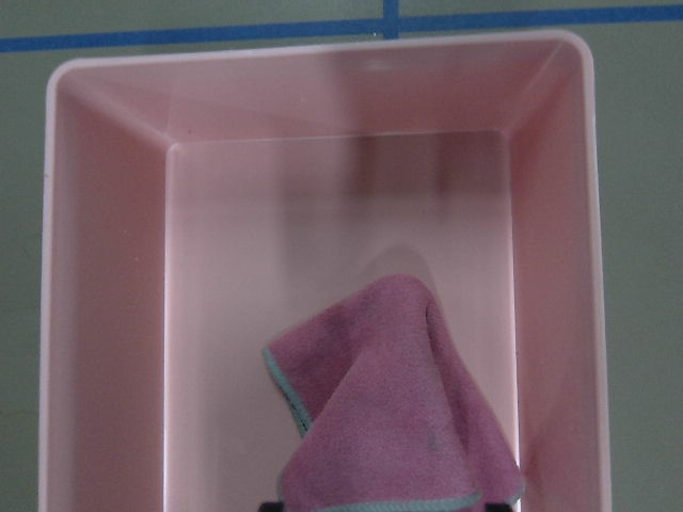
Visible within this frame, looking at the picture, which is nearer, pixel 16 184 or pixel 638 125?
pixel 638 125

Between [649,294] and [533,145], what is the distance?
121 mm

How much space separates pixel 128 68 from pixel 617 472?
1.161ft

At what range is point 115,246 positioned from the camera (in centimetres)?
27.7

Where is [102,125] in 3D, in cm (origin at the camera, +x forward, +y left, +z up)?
(26.8, 13.0, 7.0)

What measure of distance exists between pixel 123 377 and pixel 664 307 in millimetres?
324

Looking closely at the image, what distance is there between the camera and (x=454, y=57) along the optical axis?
226 millimetres

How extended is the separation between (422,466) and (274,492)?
160 millimetres

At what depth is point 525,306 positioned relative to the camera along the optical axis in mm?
294

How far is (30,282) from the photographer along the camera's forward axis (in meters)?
0.339

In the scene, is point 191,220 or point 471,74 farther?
point 191,220

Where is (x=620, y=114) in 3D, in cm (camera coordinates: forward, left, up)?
(30.8, -17.3, 8.7)

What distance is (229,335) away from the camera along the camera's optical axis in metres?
0.320

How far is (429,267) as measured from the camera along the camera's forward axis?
311 mm

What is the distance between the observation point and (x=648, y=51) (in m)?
0.308

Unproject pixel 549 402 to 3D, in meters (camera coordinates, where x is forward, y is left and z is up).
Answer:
(0.261, -0.109, -0.078)

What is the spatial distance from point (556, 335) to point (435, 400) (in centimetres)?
7.9

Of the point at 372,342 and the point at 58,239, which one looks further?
the point at 372,342

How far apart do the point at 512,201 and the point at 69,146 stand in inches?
9.82

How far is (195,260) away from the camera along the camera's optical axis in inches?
12.79

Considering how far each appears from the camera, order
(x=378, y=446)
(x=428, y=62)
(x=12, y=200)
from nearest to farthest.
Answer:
(x=378, y=446) < (x=428, y=62) < (x=12, y=200)

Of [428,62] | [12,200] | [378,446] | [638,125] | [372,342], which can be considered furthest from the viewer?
[12,200]

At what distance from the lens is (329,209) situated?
0.319m
